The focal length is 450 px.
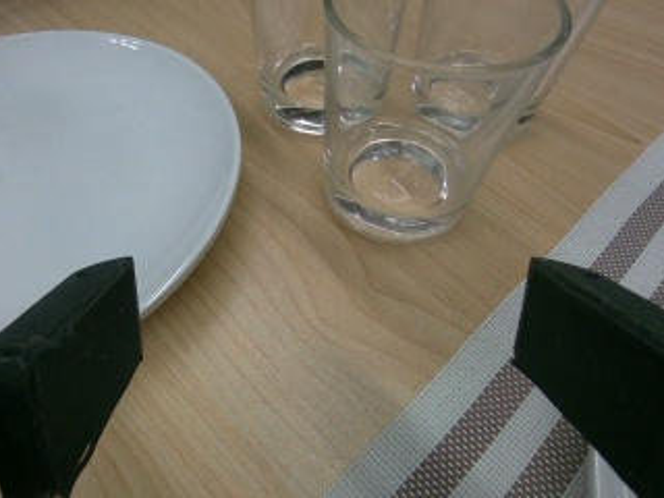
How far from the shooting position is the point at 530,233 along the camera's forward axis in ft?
0.652

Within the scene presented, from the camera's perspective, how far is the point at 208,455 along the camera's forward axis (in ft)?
0.453

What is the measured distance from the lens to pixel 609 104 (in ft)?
0.831

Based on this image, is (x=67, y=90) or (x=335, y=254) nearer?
(x=335, y=254)

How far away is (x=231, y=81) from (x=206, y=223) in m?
0.123

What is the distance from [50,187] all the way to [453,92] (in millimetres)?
169

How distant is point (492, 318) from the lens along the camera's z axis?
6.83 inches

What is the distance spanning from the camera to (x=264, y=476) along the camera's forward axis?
13.6 centimetres

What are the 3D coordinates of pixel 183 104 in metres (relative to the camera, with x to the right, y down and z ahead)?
(-0.071, -0.069, 0.209)

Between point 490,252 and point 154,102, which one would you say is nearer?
point 490,252

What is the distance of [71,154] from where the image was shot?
0.653 ft

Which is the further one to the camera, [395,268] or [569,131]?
[569,131]

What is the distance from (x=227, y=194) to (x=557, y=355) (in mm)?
121

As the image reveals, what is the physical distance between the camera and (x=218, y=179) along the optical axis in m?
0.176

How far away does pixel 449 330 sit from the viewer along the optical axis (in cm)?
16.9

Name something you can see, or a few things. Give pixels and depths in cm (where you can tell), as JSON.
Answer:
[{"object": "plate", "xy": [7, 177], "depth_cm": 18.9}, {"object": "glass", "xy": [422, 115]}]

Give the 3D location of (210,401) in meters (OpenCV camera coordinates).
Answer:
(-0.041, 0.051, 0.148)
